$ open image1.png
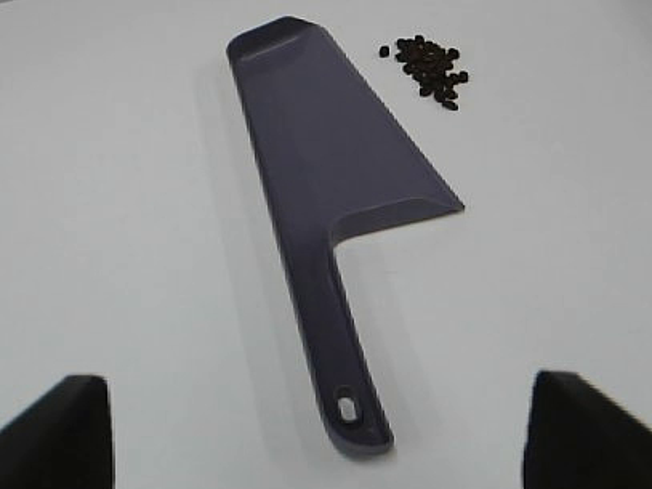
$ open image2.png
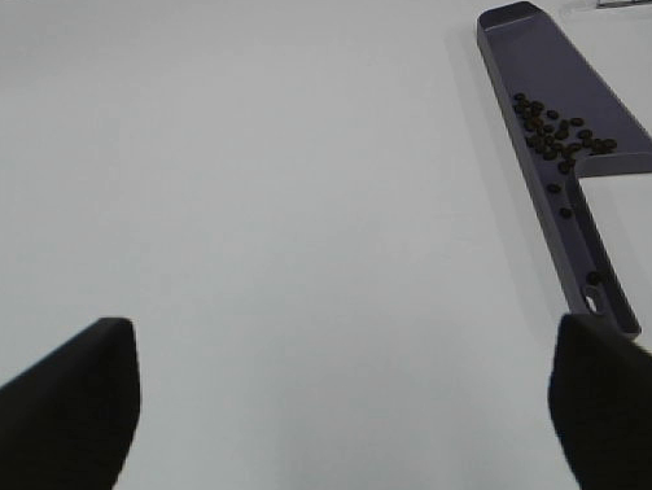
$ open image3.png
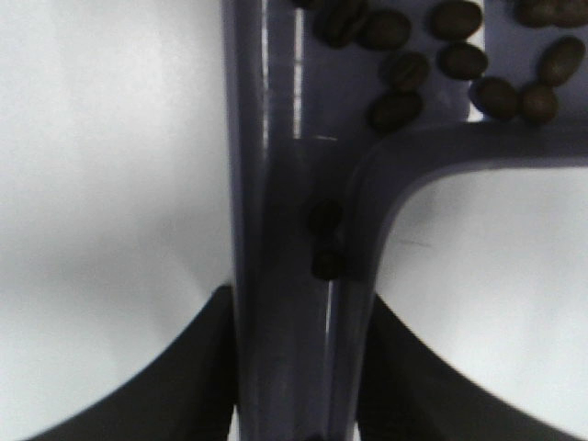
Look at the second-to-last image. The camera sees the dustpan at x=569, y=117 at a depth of 51.8 cm.
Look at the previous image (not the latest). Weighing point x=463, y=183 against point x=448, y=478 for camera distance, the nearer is point x=448, y=478.
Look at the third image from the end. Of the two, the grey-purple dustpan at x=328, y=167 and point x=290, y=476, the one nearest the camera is point x=290, y=476.
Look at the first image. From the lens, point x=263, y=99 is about 55.9 cm away.
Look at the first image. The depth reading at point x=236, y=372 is 42.5 cm.
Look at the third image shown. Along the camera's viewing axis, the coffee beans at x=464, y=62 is 9.3 cm out.
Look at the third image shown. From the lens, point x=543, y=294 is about 12.5 cm away.
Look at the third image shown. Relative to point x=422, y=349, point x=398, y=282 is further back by 3.3 cm.
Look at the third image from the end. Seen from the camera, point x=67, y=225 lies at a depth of 50.1 cm.
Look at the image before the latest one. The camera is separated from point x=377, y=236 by 45.7 cm.
